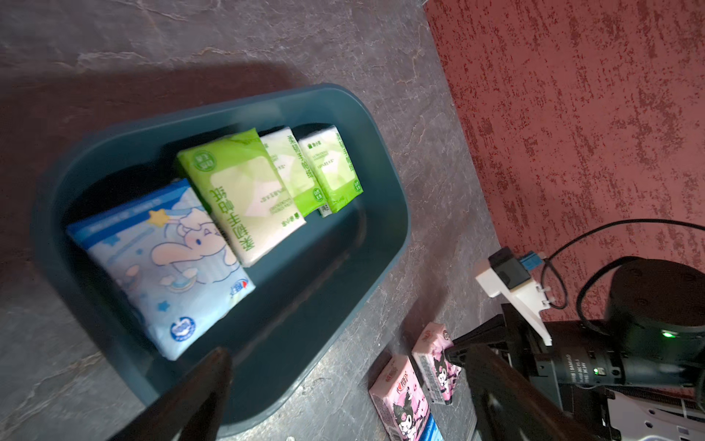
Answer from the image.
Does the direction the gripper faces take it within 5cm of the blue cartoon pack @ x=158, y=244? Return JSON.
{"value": false}
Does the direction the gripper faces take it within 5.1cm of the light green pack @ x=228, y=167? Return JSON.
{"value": false}
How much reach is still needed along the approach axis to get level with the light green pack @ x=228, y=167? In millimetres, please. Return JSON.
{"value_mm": 90}
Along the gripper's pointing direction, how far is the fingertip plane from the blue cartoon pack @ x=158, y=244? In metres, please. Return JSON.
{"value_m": 0.043}
